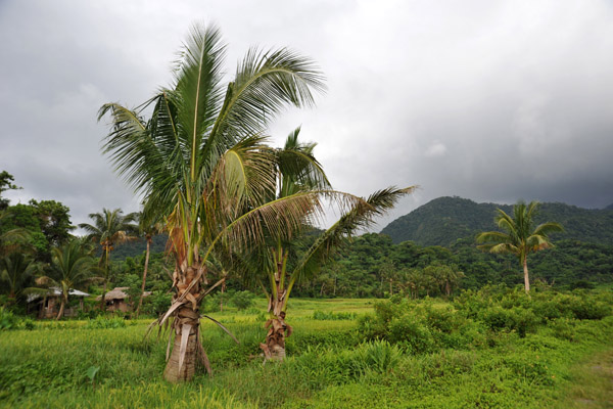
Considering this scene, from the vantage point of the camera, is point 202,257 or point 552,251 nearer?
point 202,257

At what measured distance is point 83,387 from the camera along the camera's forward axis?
5.21 m

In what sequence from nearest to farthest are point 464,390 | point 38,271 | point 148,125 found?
1. point 464,390
2. point 148,125
3. point 38,271

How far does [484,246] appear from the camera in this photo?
19500 mm

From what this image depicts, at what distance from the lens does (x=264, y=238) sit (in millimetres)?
6938

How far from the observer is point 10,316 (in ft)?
32.5

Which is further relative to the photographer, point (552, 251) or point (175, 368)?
point (552, 251)

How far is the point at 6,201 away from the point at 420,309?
2649cm

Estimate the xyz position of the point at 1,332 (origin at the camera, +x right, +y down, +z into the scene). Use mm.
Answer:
(-7320, 3077, 7738)

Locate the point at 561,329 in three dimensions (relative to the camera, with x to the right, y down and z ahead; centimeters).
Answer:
(682, 335, 862)

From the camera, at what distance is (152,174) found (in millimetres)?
6016

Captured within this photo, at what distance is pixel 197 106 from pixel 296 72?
1.86 m

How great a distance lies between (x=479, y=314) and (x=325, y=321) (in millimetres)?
6880

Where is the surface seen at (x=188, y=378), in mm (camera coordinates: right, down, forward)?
(-1931, 2851, 5277)

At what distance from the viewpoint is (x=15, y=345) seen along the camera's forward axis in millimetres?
6359

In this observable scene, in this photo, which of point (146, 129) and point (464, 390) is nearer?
point (464, 390)

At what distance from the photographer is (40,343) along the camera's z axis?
701 centimetres

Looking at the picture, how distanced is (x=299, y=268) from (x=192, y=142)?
373 cm

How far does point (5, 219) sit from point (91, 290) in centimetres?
1524

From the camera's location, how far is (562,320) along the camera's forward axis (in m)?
9.36

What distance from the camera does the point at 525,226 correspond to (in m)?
18.2

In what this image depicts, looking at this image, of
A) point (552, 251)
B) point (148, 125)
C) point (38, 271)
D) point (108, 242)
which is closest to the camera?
point (148, 125)

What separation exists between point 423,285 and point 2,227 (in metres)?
43.7
